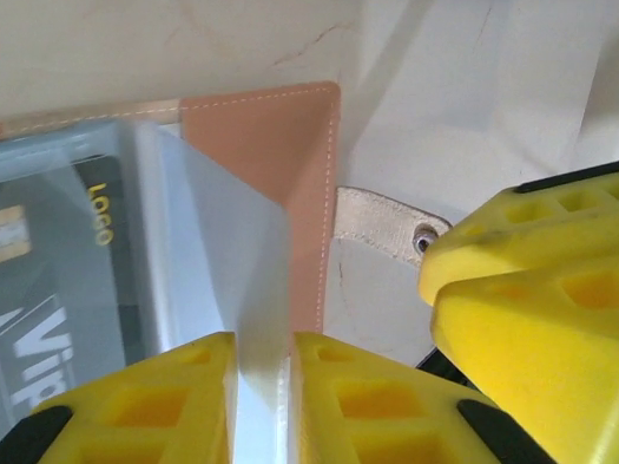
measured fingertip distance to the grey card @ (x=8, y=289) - 2.2 inches
